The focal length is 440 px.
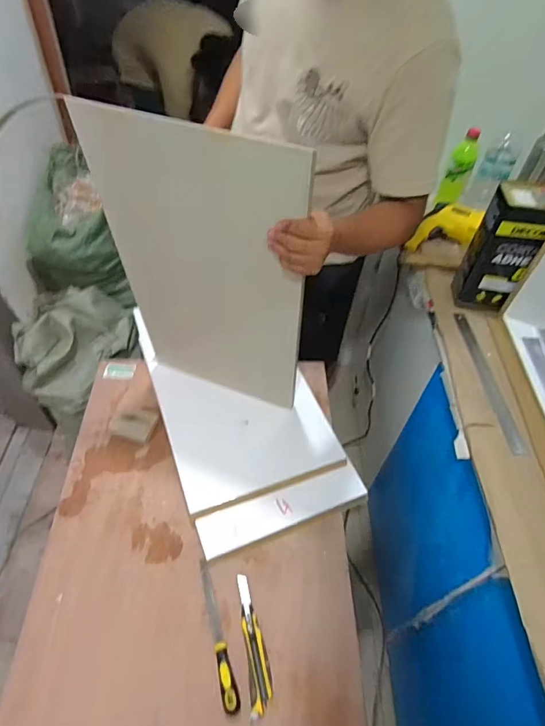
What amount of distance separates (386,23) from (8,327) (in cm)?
116.7

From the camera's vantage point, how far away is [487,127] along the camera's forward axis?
1.18m

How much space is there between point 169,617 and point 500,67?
148.2 cm

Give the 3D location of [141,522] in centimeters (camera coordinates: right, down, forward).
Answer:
(-27.3, 33.4, 91.5)

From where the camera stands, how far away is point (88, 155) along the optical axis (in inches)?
27.79

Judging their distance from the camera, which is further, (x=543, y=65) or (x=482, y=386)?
(x=543, y=65)

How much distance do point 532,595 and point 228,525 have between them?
540mm

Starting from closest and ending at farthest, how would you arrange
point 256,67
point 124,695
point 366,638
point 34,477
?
point 124,695 → point 256,67 → point 366,638 → point 34,477

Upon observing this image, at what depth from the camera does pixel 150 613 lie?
0.82 metres

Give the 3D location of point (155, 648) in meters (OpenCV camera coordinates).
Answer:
(-0.210, 0.511, 0.784)

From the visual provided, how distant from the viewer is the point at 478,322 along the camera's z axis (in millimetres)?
906

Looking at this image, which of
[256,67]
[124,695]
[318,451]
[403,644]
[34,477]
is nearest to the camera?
[124,695]

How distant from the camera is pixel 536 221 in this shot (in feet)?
2.50

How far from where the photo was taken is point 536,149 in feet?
3.59

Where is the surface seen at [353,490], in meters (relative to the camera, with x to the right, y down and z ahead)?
(0.172, 0.272, 0.933)

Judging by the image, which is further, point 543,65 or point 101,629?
point 543,65

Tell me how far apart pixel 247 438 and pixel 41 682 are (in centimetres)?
56.5

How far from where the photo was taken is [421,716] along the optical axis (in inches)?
39.48

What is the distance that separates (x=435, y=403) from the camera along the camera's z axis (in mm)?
964

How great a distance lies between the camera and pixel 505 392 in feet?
2.63

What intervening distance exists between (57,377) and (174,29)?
5.159 ft

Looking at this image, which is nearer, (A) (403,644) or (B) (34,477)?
(A) (403,644)

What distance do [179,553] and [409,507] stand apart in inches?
22.57
